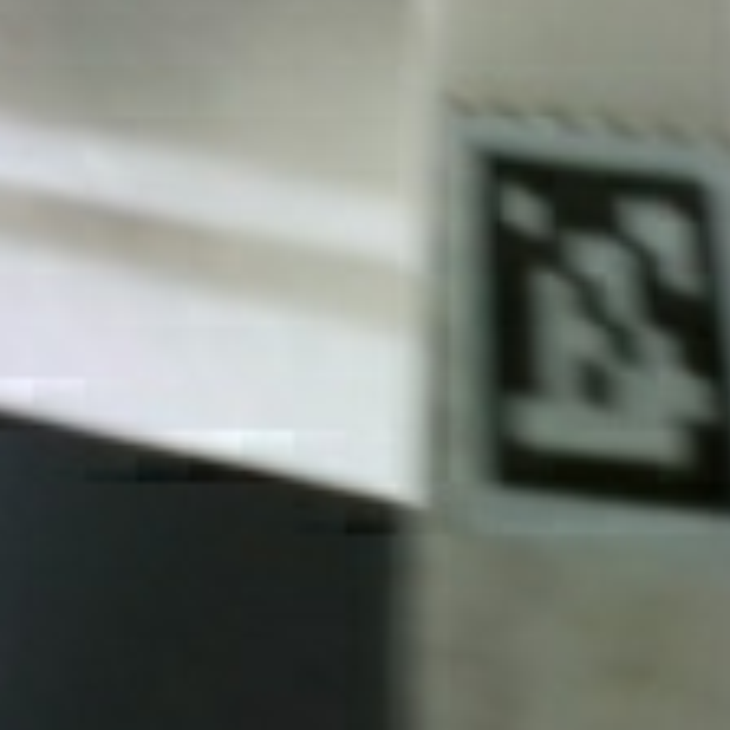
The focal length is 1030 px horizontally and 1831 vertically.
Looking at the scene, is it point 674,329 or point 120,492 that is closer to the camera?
point 674,329

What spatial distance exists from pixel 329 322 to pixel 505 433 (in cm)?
6.7

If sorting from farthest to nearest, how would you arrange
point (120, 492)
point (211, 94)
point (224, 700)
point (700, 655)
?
point (224, 700), point (120, 492), point (211, 94), point (700, 655)

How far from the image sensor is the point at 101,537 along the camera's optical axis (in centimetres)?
22.1

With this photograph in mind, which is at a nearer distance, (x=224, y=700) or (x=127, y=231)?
(x=127, y=231)

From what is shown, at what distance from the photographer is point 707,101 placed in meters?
0.085

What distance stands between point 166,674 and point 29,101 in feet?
0.401

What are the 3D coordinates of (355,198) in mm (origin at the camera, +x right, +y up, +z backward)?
(-1, 12, -127)

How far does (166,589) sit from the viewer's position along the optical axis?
22.5 cm

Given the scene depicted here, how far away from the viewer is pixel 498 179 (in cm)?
8.2

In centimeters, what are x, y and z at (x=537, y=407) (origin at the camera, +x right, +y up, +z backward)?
(1.2, -0.2, -7.3)

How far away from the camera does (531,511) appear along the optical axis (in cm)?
7.0

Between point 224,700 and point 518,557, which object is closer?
point 518,557

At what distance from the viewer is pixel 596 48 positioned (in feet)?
0.288

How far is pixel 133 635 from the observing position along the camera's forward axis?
0.769 ft

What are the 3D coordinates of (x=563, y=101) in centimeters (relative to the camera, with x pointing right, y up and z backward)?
(1.7, 1.2, -8.5)

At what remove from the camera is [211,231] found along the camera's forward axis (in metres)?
0.135

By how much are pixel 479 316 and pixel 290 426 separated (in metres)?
0.073

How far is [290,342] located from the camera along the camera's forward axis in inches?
5.52

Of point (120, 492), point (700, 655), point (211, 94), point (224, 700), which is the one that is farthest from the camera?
point (224, 700)

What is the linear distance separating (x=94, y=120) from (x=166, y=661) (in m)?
0.121
